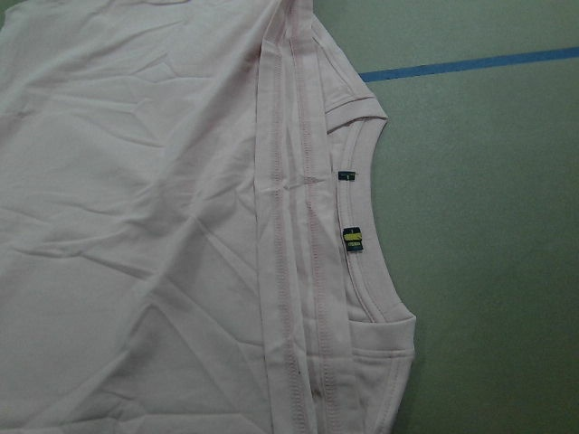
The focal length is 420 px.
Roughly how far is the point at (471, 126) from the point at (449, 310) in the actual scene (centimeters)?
approx. 14.2 centimeters
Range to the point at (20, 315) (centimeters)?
approx. 29.4 centimeters
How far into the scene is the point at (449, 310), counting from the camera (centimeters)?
approx. 26.2 centimeters
